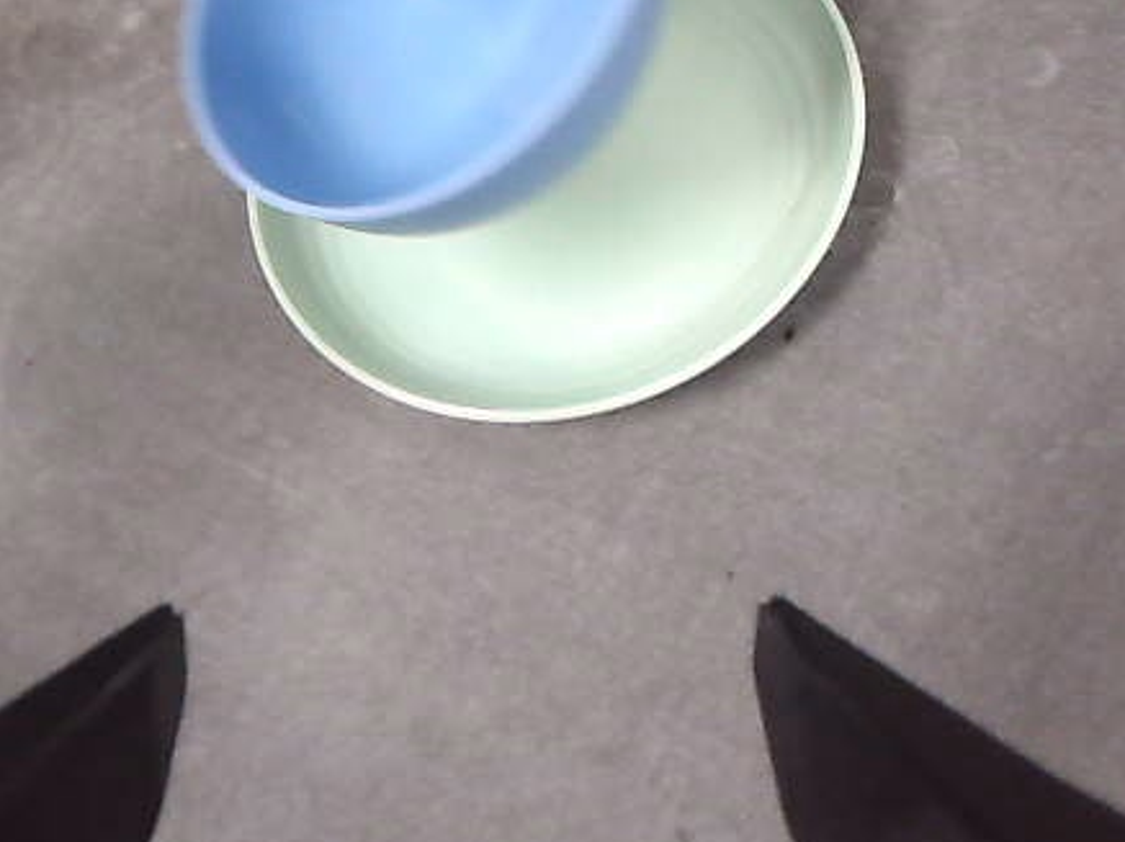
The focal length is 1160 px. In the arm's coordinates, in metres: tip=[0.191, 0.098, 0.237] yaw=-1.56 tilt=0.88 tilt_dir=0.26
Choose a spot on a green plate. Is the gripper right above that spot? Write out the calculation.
Green plate: pixel (583, 302)
Going straight down, the gripper lands at: (697, 831)
Error right in the picture ≈ -0.021 m
Error up in the picture ≈ 0.157 m
Picture right, in the arm's axes = (cos(yaw), sin(yaw)) = (cos(-1.56), sin(-1.56)) = (0.011, -1.000)
Picture up, in the arm's axes = (-sin(yaw), cos(yaw)) = (1.000, 0.011)
Move = error right * picture right + error up * picture up = -0.021 * (0.011, -1.000) + 0.157 * (1.000, 0.011) = (0.157, 0.023) m
New position = tip + move = (0.191, 0.098) + (0.157, 0.023) = (0.348, 0.121) m
Length of the move = sqrt(0.157^2 + 0.023^2) = 0.159 m
Lined up (within 0.02 m)? 0.159 >= 0.02, so no
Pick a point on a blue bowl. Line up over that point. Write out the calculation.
Blue bowl: pixel (423, 37)
Going straight down, the gripper lands at: (697, 831)
Error right in the picture ≈ -0.055 m
Error up in the picture ≈ 0.216 m
Picture right, in the arm's axes = (cos(yaw), sin(yaw)) = (cos(-1.56), sin(-1.56)) = (0.011, -1.000)
Picture up, in the arm's axes = (-sin(yaw), cos(yaw)) = (1.000, 0.011)
Move = error right * picture right + error up * picture up = -0.055 * (0.011, -1.000) + 0.216 * (1.000, 0.011) = (0.215, 0.057) m
New position = tip + move = (0.191, 0.098) + (0.215, 0.057) = (0.406, 0.155) m
Length of the move = sqrt(0.215^2 + 0.057^2) = 0.222 m
Lined up before the move (within 0.02 m)? 0.222 >= 0.02, so no
